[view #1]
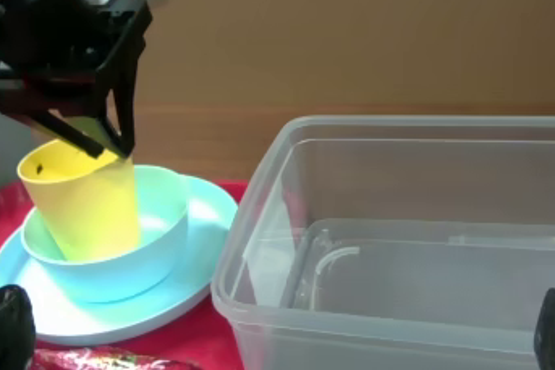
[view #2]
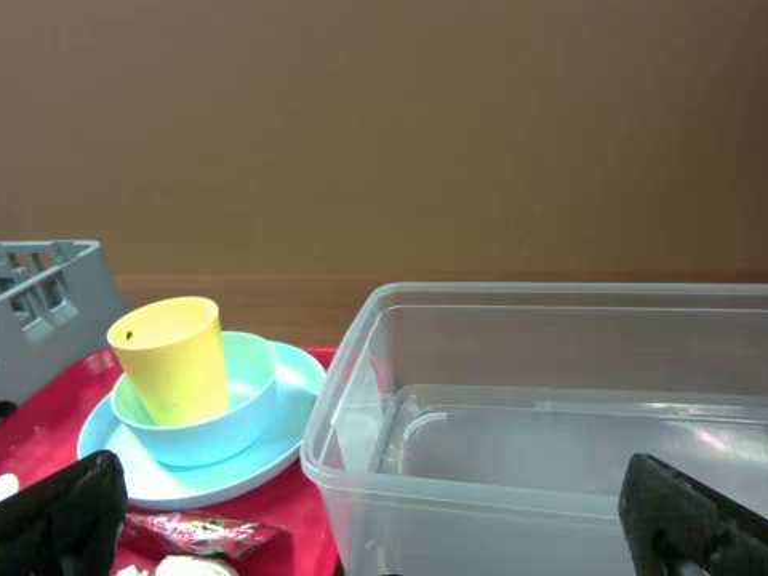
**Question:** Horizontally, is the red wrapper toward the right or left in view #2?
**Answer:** left

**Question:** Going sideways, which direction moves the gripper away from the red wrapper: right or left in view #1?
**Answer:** right

